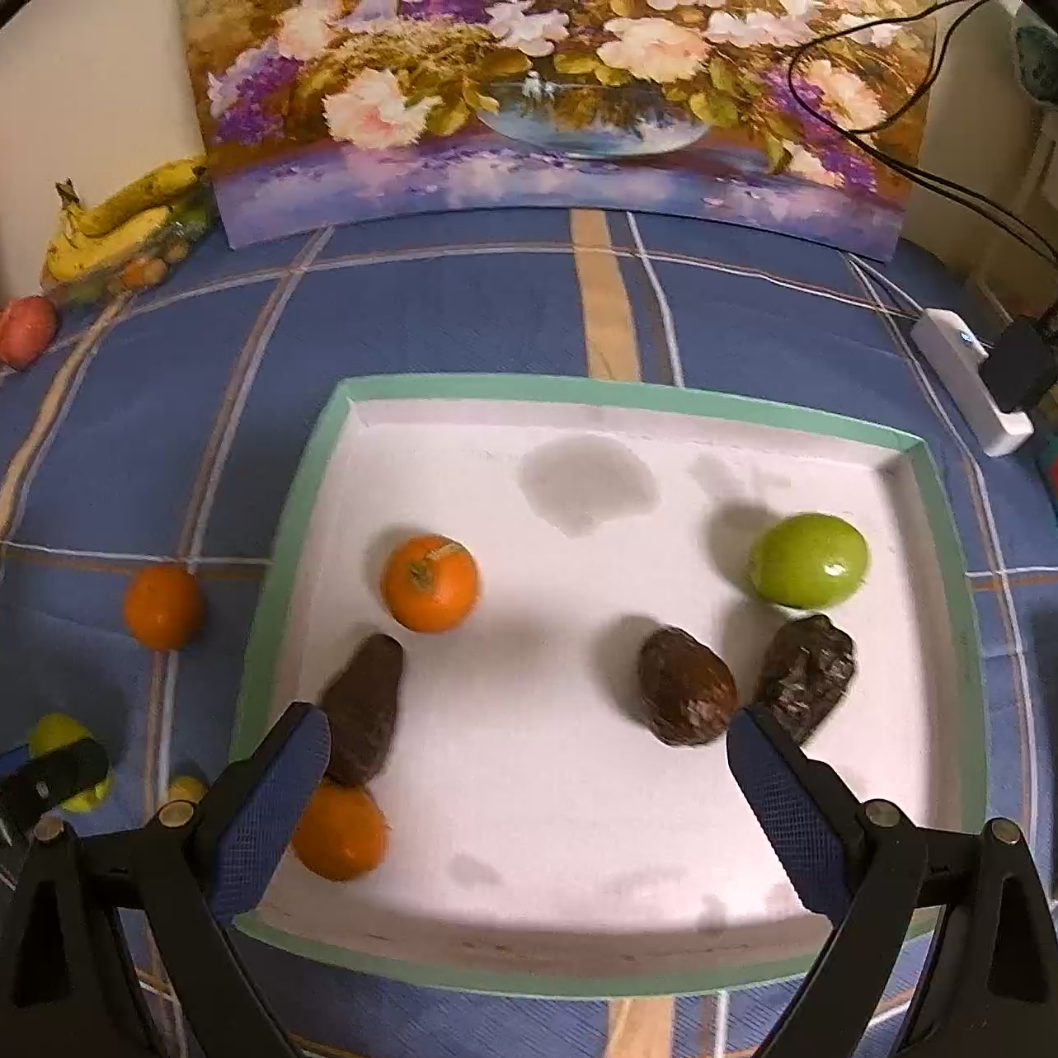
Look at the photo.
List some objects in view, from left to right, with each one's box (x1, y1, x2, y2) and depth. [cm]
1. orange fruit: [123, 564, 204, 651], 16.7 cm
2. white tray: [234, 375, 985, 995], 15.7 cm
3. orange fruit: [291, 779, 388, 882], 13.4 cm
4. dark brown avocado: [319, 633, 404, 787], 15.1 cm
5. orange fruit: [381, 534, 479, 632], 16.4 cm
6. dark brown avocado: [637, 627, 739, 745], 14.7 cm
7. green fruit: [749, 513, 868, 610], 16.2 cm
8. dark brown avocado: [755, 614, 856, 745], 15.0 cm

